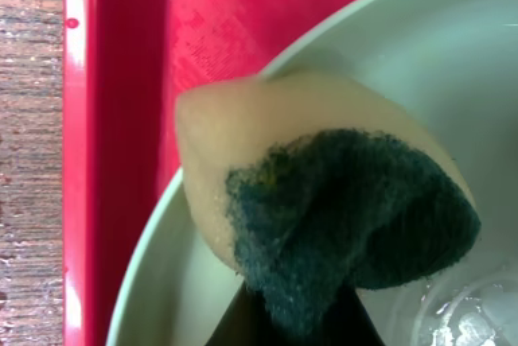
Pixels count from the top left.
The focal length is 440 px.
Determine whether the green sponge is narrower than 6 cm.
Yes

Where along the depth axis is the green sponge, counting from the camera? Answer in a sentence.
I'd say 7.5 cm.

